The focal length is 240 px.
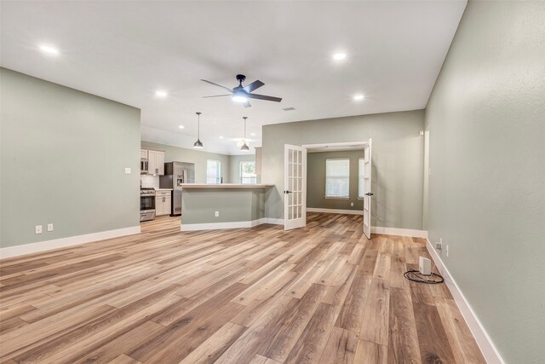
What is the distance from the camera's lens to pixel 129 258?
11.5ft

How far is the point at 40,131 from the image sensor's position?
3840mm

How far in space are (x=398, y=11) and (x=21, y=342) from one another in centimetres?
401

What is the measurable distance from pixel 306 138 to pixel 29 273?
18.2ft

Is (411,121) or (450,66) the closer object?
(450,66)

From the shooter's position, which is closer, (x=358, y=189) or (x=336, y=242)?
(x=336, y=242)

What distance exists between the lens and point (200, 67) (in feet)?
11.2

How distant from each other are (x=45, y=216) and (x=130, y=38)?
3.18 m

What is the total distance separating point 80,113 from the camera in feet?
14.2

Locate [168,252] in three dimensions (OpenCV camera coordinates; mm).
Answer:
(-1639, 1111, 3820)

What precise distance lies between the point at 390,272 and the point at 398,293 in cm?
64

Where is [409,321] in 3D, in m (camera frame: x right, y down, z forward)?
(1.11, 1.13, 1.97)

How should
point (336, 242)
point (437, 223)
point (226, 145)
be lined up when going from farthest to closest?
point (226, 145) > point (336, 242) > point (437, 223)

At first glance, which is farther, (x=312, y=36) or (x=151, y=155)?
(x=151, y=155)

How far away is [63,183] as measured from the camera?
410cm

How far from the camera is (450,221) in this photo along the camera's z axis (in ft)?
8.64

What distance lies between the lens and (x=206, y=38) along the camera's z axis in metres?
2.72

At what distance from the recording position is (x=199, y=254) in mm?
3734

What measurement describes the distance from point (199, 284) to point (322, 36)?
3.01m

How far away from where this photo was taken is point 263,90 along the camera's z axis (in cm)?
425

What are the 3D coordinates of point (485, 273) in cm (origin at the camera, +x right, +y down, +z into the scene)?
(144, 62, 164)

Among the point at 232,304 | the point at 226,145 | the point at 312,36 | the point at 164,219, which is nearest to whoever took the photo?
the point at 232,304

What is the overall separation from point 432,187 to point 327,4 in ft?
9.89
